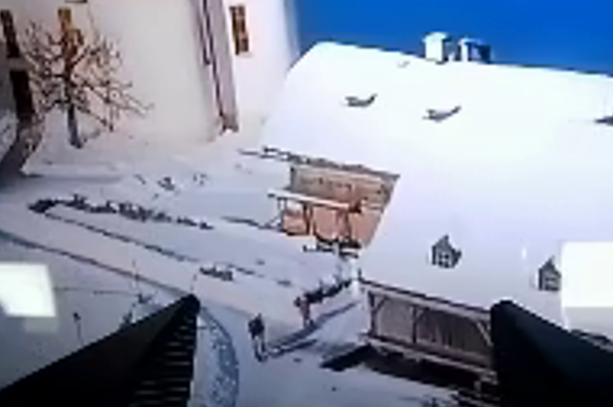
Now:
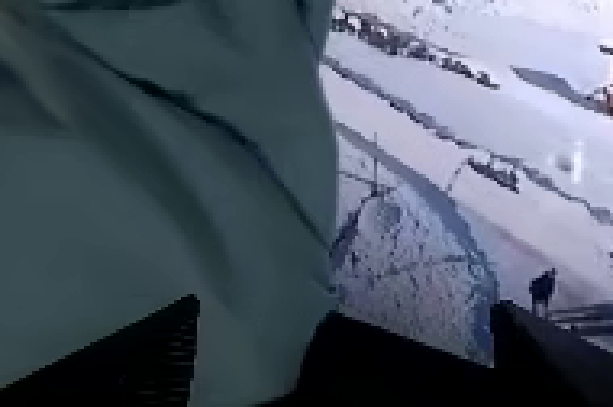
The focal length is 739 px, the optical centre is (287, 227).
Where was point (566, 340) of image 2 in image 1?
on the gripper
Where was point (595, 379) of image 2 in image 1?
on the gripper
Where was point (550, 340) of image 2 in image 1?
on the gripper
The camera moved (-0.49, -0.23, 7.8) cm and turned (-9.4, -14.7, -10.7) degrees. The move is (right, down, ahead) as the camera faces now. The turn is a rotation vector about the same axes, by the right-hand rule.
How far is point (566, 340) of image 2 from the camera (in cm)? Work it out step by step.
Same point in image 1: it moves with the camera, so can't triangulate
Depth by eye ≈ 14.9 cm
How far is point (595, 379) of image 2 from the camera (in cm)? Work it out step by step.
Same point in image 1: it moves with the camera, so can't triangulate
Depth by eye ≈ 13.2 cm
